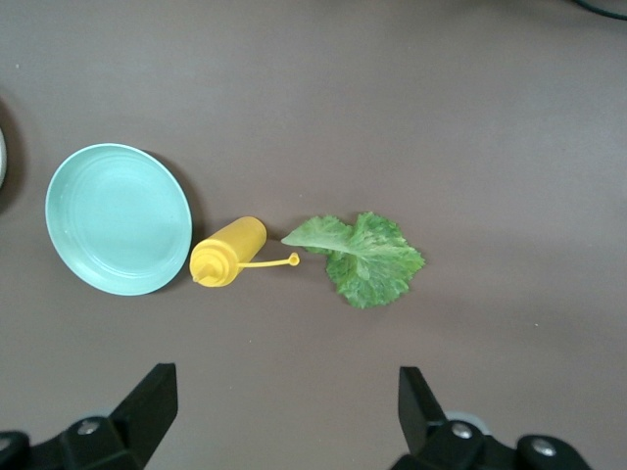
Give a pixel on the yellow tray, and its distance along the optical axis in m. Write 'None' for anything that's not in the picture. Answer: None
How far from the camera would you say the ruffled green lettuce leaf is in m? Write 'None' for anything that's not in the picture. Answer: 0.467
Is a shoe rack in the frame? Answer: No.
